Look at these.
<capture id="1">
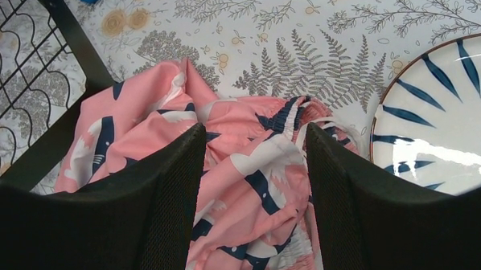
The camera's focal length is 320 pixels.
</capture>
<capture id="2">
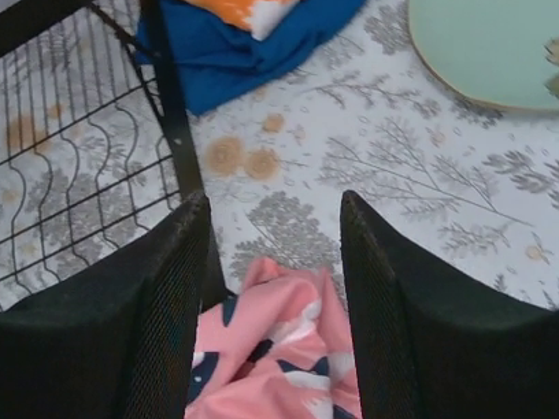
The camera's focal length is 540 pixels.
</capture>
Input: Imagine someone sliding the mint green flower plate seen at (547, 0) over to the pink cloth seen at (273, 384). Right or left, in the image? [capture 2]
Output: left
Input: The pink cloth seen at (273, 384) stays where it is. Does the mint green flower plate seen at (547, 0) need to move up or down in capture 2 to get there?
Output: down
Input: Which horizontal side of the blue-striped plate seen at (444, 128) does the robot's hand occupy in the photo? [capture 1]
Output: left
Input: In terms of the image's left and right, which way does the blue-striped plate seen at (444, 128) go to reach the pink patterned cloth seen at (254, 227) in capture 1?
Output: left
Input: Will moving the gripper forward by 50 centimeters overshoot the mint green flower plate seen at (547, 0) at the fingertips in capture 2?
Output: yep
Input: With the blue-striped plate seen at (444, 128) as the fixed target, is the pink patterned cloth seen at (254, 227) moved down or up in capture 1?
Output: up
